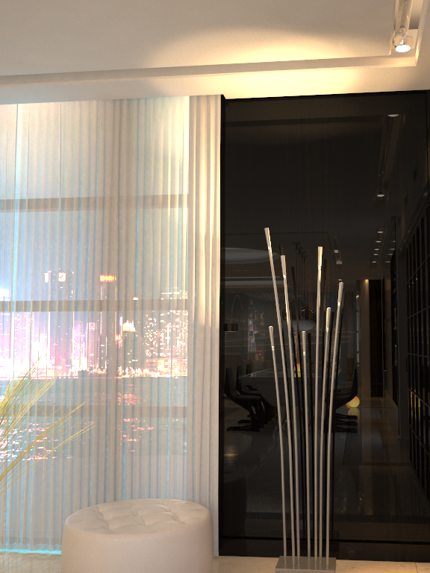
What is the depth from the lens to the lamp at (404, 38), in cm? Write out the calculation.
Edge pixels: (403, 27), (403, 53)
Actual span across the line of sight: about 12.9 cm
Span in the image = 53 - 27 = 26 px
Focal length: about 660 px
Distance from the camera = focal length * actual span / span in the image = 660 * 12.9 / 26 = 327.5 cm
